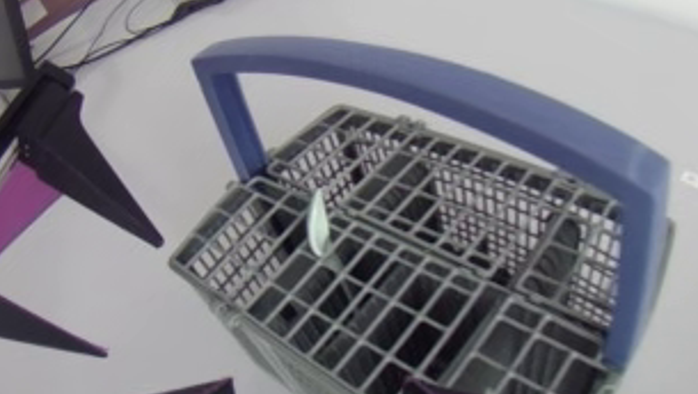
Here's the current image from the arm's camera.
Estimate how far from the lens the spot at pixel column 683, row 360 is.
27.0 cm

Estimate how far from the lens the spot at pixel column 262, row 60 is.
19.6 cm

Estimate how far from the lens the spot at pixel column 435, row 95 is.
14.8 cm

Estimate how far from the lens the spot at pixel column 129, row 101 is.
71.5 cm

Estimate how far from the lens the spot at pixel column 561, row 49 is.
53.7 cm

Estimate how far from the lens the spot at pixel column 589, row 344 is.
17.8 cm

